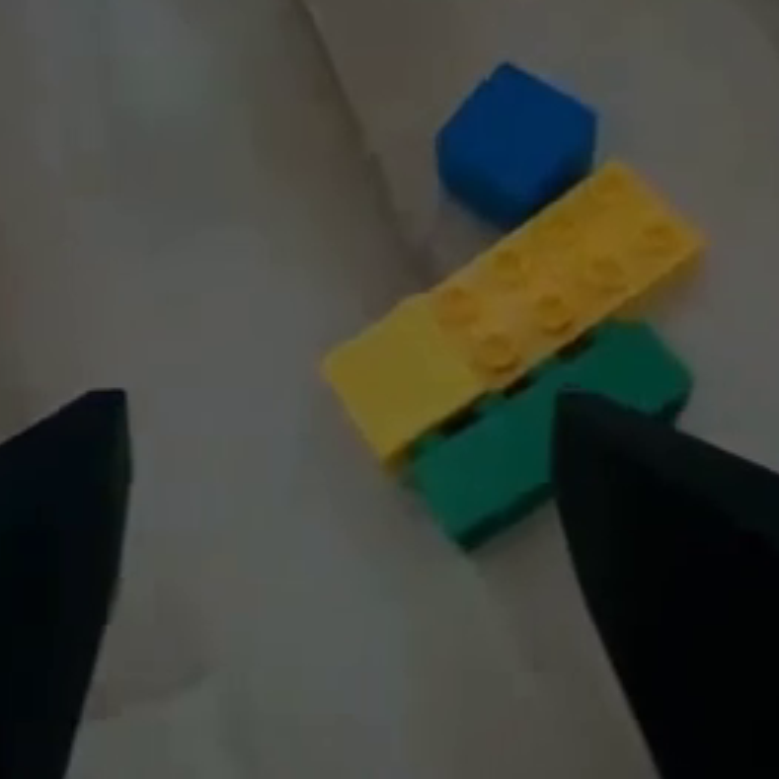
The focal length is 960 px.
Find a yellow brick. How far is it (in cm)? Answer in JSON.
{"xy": [513, 312], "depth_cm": 23.6}
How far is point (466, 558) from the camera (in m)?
0.237
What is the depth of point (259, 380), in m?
0.270
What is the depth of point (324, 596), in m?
0.243
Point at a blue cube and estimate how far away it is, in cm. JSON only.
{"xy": [513, 137], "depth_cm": 24.5}
